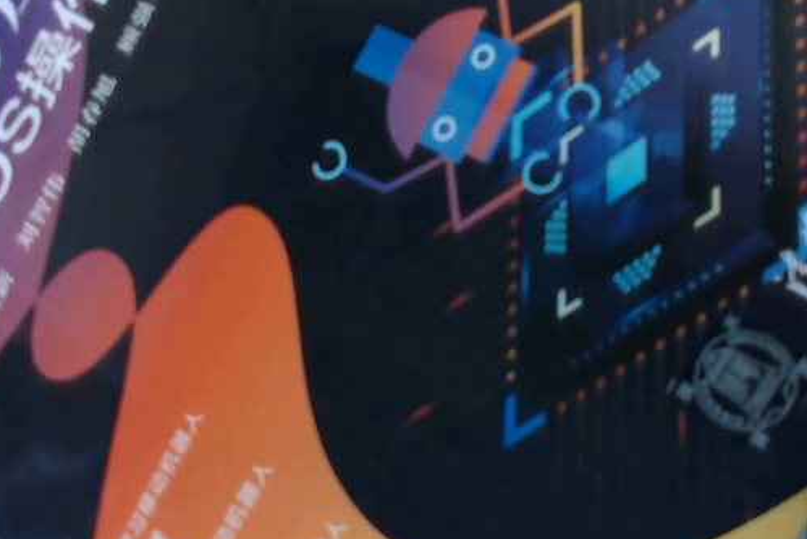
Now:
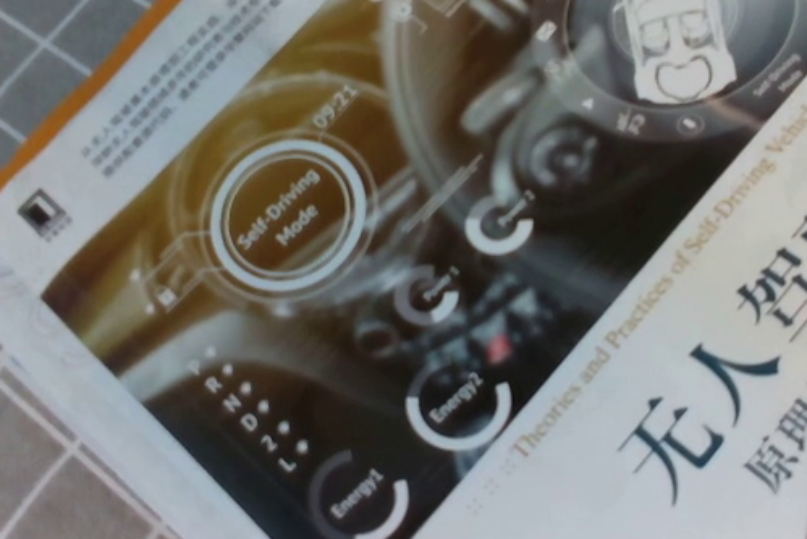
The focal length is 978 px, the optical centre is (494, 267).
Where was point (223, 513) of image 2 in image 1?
out of view
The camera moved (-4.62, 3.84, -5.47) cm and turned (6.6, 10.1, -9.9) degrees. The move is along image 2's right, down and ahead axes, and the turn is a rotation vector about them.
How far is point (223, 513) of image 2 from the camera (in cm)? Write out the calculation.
Match in image 1: out of view, so can't triangulate
Depth by eye ≈ 21.2 cm
